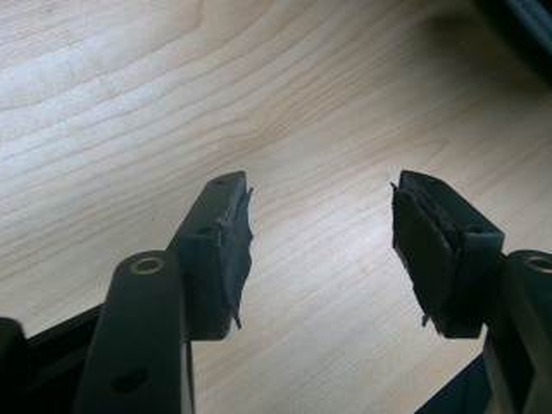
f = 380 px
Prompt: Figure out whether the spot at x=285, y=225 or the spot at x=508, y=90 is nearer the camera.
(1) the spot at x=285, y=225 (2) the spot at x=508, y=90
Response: 1

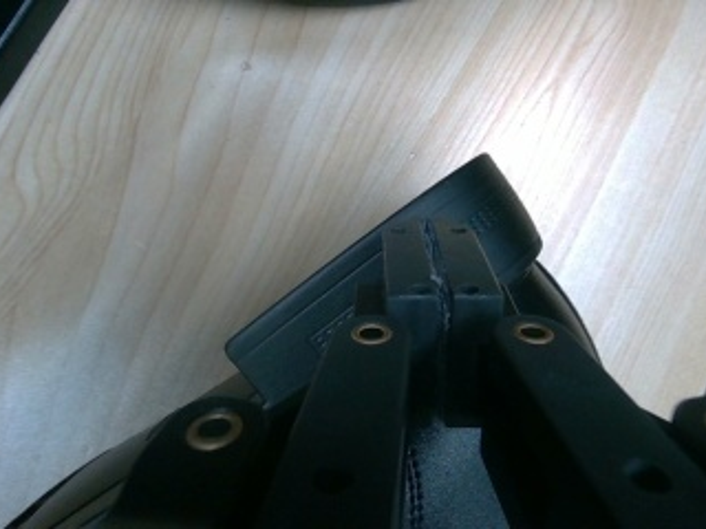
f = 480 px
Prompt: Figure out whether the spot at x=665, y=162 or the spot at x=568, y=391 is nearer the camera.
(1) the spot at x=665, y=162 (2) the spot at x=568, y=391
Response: 2

